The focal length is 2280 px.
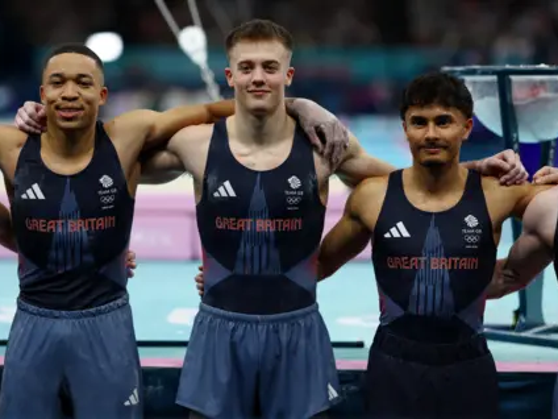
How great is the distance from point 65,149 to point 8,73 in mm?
28812

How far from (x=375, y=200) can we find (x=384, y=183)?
8 cm

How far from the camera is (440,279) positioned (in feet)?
24.9

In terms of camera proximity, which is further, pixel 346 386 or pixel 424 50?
pixel 424 50

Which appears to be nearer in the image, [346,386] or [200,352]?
[200,352]

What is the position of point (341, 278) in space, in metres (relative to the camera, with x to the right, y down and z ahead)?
(0.40, 0.44, 14.57)

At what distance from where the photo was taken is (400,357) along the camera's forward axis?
7596mm

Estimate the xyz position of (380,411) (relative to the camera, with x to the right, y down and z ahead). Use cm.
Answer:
(34, 67, 762)

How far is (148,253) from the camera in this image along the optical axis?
52.7 feet

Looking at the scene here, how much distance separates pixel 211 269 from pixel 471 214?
3.13ft

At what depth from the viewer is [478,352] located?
25.1 ft

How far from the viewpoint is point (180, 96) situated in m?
35.5

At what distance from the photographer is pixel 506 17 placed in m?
38.4

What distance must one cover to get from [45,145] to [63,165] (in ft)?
0.42

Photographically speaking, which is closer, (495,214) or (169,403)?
(495,214)

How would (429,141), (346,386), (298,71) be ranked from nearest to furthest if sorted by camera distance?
(429,141) → (346,386) → (298,71)

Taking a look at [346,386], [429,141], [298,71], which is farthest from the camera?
[298,71]

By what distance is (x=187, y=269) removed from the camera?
15.3 meters

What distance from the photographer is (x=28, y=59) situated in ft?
121

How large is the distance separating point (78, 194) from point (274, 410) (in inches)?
39.5

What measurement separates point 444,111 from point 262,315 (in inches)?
37.7

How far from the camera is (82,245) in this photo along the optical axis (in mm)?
7843

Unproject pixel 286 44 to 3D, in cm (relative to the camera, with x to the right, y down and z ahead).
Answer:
(3, -57, 792)
